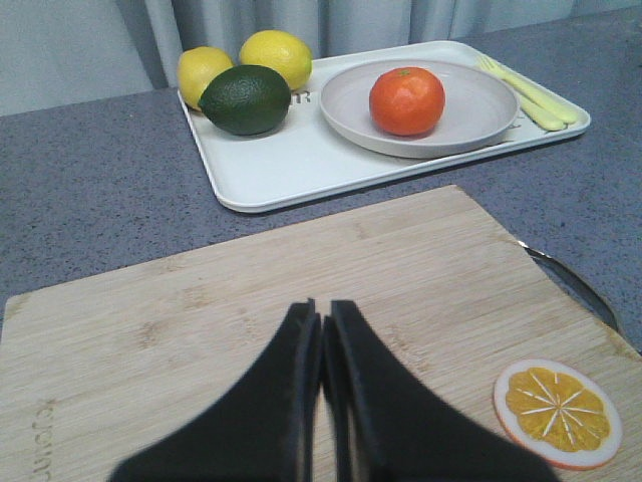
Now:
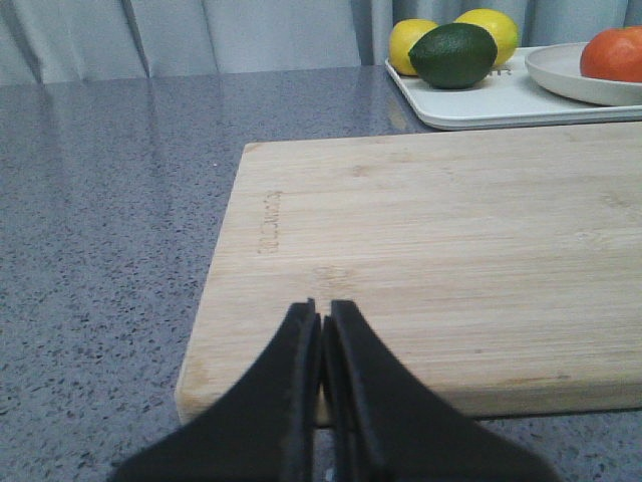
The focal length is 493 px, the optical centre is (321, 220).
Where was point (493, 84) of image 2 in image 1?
[292, 122]
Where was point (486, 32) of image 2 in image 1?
[276, 74]
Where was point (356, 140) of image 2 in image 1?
[145, 267]
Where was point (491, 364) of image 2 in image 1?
out of view
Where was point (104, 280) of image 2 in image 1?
out of view
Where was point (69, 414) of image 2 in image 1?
out of view
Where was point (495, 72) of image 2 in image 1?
[294, 98]
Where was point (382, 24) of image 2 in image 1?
[167, 40]
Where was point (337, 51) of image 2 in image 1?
[120, 77]
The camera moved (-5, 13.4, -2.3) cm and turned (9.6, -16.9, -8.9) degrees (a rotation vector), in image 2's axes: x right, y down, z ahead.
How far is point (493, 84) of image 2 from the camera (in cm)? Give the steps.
In image 1: (292, 122)
Lens distortion: small
Without the rotation = (292, 122) rotated by (-9.6, 16.9, 8.9) degrees = (448, 213)
Parallax in y = 213 − 84 = 129 px
Pixels from centre = 213 − 220 = -7 px
Depth = (focal length × move down − pixels from centre × move ahead) ÷ parallax = (493 × 13.4 − (-7) × (-2.3)) ÷ 129 = (6606.2 − 16.1) ÷ 129 = 6590.1 ÷ 129 = 51.1 cm
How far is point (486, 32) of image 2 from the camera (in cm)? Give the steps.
In image 1: (276, 74)
Lens distortion: small
Without the rotation = (276, 74) rotated by (-9.6, 16.9, 8.9) degrees = (438, 165)
Parallax in y = 165 − 32 = 133 px
Pixels from centre = 165 − 220 = -55 px
Depth = (focal length × move down − pixels from centre × move ahead) ÷ parallax = (493 × 13.4 − (-55) × (-2.3)) ÷ 133 = (6606.2 − 126.5) ÷ 133 = 6479.7 ÷ 133 = 48.7 cm
